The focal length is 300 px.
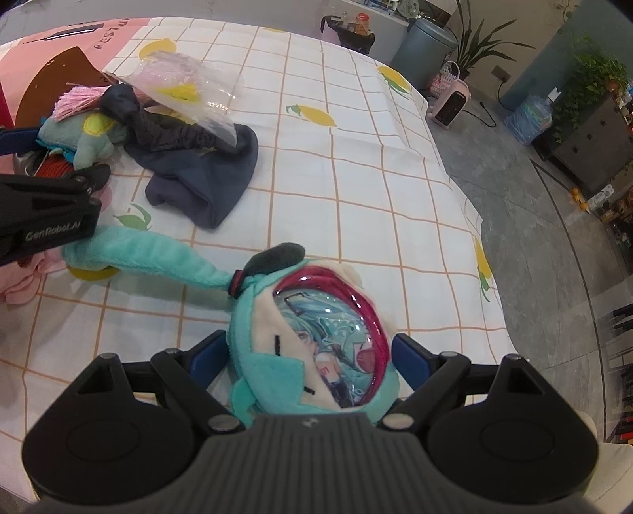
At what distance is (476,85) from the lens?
1.589m

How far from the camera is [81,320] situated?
0.128m

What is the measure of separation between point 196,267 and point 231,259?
3.7cm

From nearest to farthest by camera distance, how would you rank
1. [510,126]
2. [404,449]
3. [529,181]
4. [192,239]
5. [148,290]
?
[404,449], [148,290], [192,239], [529,181], [510,126]

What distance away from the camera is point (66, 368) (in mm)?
114

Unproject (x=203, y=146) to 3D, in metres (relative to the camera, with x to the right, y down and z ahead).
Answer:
(-0.078, -0.087, 0.191)

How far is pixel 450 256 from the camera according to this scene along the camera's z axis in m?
0.235

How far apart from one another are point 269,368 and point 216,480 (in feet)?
0.227

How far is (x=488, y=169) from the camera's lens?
120.5 cm

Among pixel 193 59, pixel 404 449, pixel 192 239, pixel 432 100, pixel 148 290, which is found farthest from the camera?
pixel 432 100

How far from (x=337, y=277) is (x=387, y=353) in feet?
0.147

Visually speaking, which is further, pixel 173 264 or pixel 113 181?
pixel 113 181

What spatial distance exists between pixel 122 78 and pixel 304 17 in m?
1.351

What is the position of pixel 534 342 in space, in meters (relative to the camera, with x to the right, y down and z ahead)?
(0.816, 0.277, 0.838)

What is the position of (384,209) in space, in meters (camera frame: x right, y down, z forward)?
(0.058, -0.046, 0.231)

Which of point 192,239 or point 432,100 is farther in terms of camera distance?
point 432,100

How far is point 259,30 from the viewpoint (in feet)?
1.030

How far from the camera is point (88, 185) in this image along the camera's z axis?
0.437 feet

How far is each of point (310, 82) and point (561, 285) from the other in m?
1.472

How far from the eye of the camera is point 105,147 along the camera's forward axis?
0.153 m

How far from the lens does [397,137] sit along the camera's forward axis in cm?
27.7

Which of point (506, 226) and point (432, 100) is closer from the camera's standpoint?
point (506, 226)

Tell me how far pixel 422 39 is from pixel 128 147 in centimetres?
143.4
